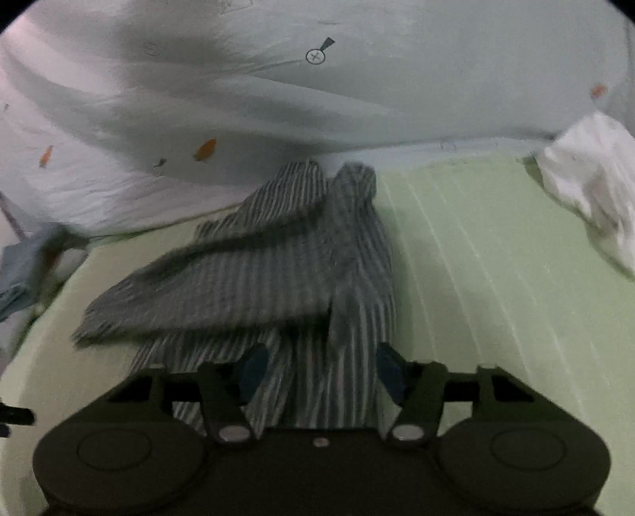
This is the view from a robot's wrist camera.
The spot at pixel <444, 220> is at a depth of 0.356 m.
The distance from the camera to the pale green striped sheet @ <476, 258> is 0.294 m.
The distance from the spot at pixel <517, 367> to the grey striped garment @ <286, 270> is 0.231 m.
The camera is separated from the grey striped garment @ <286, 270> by 0.291 m.
